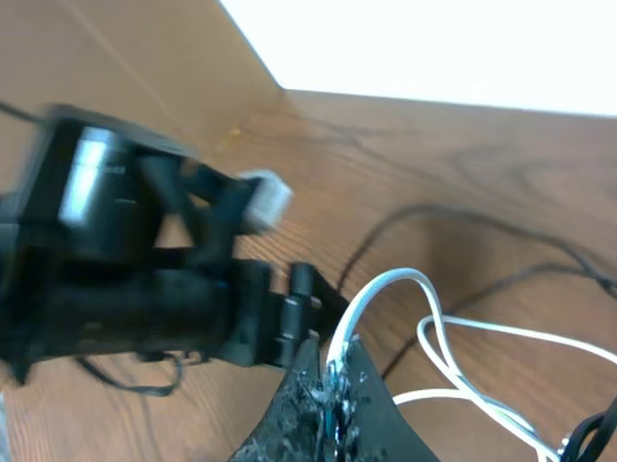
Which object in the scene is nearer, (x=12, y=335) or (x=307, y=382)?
(x=307, y=382)

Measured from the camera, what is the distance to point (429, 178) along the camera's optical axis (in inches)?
20.86

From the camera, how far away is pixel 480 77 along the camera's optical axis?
531 millimetres

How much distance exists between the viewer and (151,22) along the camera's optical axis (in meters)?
0.743

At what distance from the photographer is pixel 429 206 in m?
0.503

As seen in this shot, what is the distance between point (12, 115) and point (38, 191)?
639 mm

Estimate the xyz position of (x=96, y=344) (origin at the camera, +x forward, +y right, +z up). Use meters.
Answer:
(0.215, -0.106, -0.057)

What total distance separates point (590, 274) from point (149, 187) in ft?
1.182

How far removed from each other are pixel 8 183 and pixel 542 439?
2.702 ft

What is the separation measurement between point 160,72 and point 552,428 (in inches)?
30.89

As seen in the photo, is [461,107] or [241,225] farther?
[461,107]

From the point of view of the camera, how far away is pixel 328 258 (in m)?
0.541

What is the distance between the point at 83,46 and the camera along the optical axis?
2.307ft

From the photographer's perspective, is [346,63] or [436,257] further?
[346,63]

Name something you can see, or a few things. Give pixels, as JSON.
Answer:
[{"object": "white cable", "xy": [485, 326]}]

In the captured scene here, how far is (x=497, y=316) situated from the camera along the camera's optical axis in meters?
0.382

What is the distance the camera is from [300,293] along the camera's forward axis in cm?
26.6

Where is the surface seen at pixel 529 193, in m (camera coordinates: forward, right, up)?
(0.440, 0.234, 0.040)
